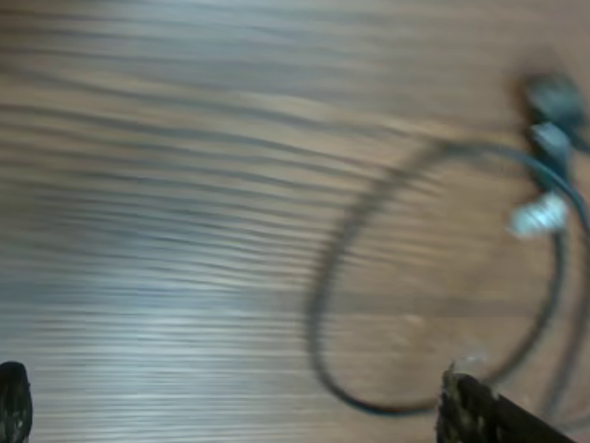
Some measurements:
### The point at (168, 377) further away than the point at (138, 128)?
Yes

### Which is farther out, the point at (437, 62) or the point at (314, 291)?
The point at (314, 291)

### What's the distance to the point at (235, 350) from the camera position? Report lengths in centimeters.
20.8 cm

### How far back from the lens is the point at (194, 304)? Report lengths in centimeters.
19.2 cm

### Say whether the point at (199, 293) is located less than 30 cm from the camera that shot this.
Yes

